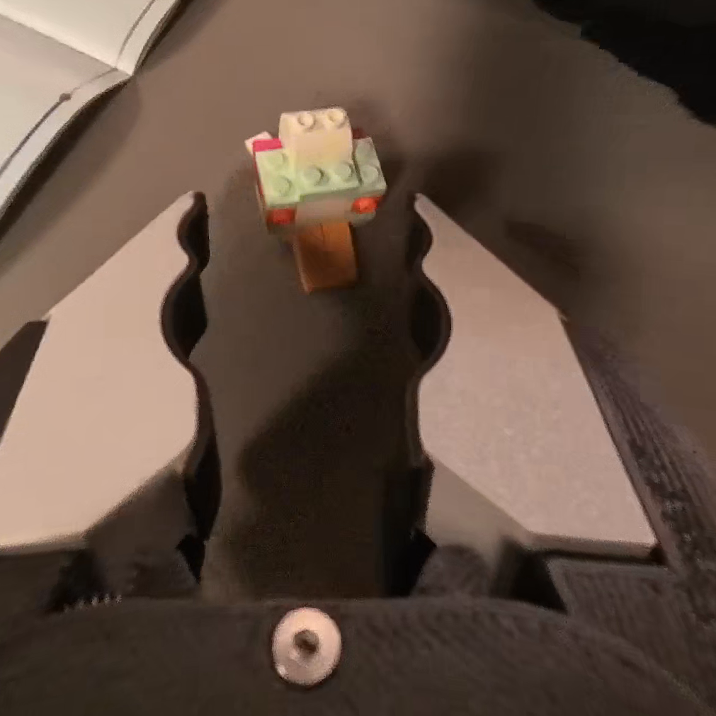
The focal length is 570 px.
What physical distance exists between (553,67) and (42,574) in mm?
213

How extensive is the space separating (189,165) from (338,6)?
8.5 cm

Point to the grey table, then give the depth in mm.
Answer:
(700, 241), 189 mm

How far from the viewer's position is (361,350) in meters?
0.161

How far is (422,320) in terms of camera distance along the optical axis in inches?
4.32

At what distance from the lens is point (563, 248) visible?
180 mm

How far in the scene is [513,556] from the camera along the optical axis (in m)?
0.071

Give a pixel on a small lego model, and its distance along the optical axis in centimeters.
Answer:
(317,189), 13.7 centimeters

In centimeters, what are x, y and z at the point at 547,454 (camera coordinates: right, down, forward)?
(2.3, 1.1, 7.7)

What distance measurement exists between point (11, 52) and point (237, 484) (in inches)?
5.80

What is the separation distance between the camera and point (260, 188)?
0.145m

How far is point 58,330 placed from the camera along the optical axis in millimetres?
87

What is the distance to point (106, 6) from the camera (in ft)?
0.539

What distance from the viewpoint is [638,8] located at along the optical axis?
0.458 feet

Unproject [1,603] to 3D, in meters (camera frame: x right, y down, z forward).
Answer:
(-0.036, 0.024, 0.059)
